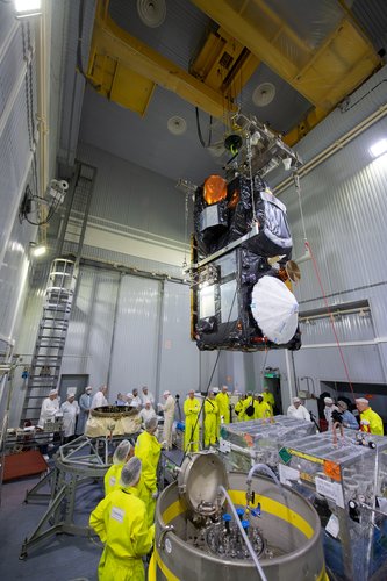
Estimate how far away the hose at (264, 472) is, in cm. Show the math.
Opposite edges: (247, 477), (280, 481)
Real size ≈ 22.1 cm
Size in the image = √((280 - 247)² + (481 - 477)²) = 33 px
Focal length ≈ 260 px
Distance = focal length × real size / size in the image = 260 × 22.1 / 33 = 174.1 cm
